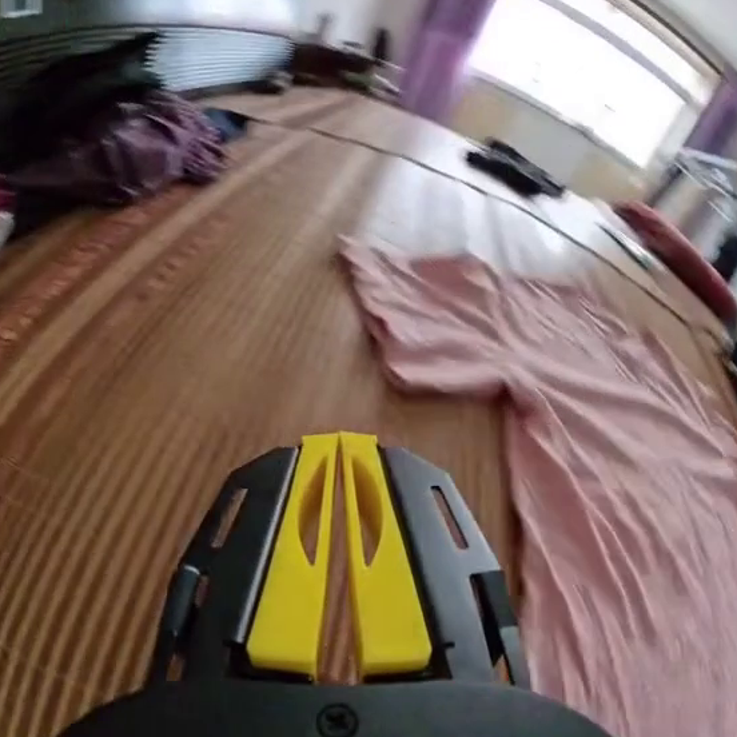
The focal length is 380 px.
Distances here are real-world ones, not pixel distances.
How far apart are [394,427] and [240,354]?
0.20 metres

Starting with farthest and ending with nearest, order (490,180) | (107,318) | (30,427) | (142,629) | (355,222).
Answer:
(490,180) → (355,222) → (107,318) → (30,427) → (142,629)

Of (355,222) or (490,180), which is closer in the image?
(355,222)

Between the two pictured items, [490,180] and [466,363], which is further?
[490,180]

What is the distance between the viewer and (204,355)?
420 millimetres

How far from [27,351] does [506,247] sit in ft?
3.39

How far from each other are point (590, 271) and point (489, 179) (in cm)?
63.0

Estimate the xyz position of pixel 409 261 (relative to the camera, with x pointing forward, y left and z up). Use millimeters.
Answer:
(685, -75, 198)

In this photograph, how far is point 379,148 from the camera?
1.30 metres

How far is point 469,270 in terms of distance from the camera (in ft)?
2.33

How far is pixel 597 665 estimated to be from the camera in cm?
29.4

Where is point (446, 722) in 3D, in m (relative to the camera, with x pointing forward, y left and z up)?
(0.039, -0.013, -0.051)

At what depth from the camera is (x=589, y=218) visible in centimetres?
182.2

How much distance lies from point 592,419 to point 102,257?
2.723 ft

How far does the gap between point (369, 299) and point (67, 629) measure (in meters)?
0.54

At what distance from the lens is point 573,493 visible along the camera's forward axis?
441 mm

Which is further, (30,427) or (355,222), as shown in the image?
(355,222)

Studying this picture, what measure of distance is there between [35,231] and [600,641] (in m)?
1.06

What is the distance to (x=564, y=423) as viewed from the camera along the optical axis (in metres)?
0.54

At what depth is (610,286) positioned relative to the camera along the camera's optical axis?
112.8 centimetres

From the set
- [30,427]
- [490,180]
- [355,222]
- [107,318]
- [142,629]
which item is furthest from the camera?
[490,180]

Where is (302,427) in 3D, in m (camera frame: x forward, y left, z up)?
(0.394, 0.071, -0.062)

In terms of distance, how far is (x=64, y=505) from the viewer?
0.837 ft
